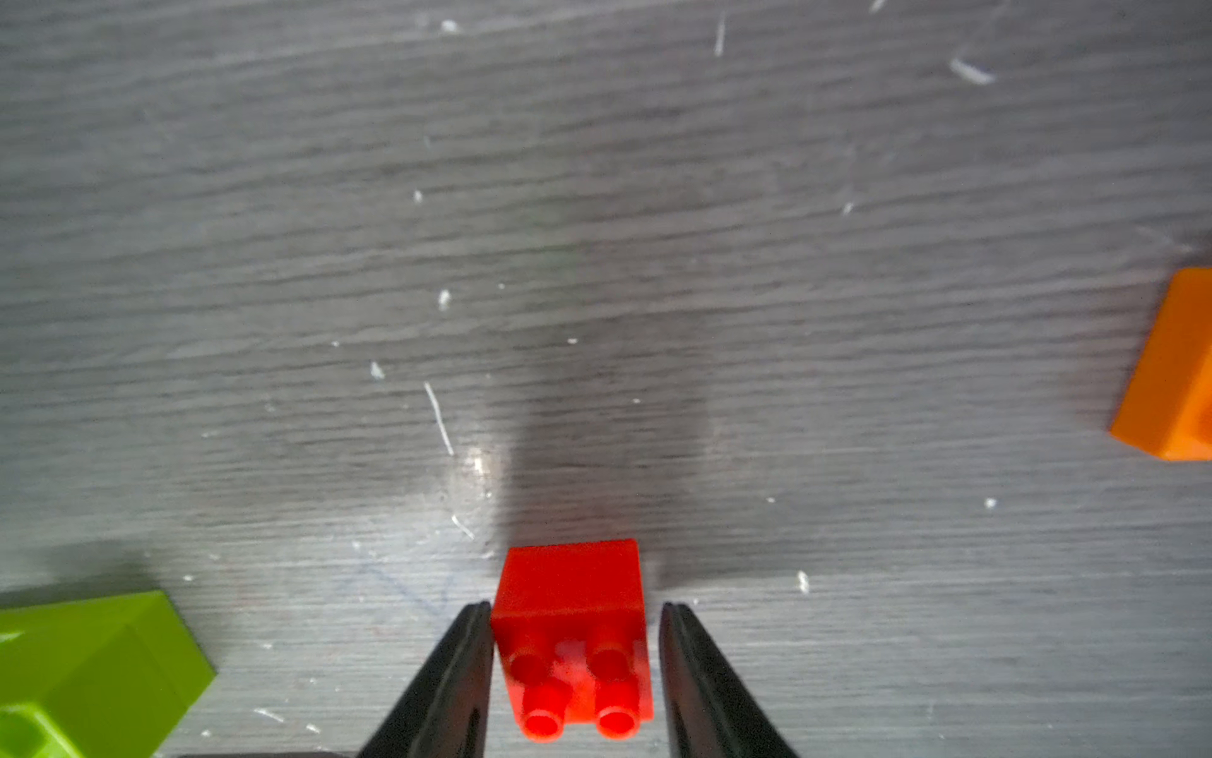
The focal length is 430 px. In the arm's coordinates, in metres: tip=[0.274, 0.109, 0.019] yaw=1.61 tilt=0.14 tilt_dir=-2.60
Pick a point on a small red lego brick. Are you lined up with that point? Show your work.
Small red lego brick: pixel (567, 577)
Where the gripper would land: (593, 623)
Error right in the image ≈ -0.005 m
Error up in the image ≈ 0.014 m
Image right, in the arm's axes = (cos(yaw), sin(yaw)) = (cos(1.61), sin(1.61)) = (-0.039, 0.999)
Image up, in the arm's axes = (-sin(yaw), cos(yaw)) = (-0.999, -0.039)
Move = error right × image right + error up × image up = -0.005 × (-0.039, 0.999) + 0.014 × (-0.999, -0.039) = (-0.014, -0.006) m
Goal = tip + move = (0.274, 0.109) + (-0.014, -0.006) = (0.260, 0.103) m
Distance to move = √((-0.014)² + (-0.006)²) = 0.015 m
Lined up (within 0.02 m)? 0.015 < 0.02, so yes
